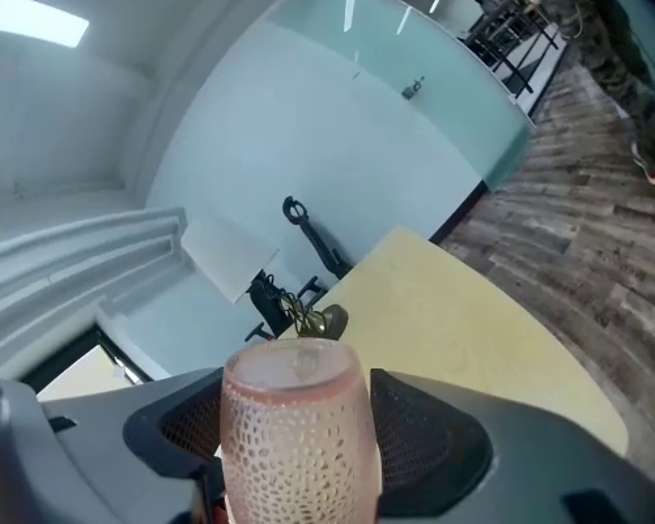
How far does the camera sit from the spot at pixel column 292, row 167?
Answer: 144.2cm
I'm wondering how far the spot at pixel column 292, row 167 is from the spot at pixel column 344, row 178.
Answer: 40.9cm
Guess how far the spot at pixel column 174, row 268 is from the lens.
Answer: 160.1cm
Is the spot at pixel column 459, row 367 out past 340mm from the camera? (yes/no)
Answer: No
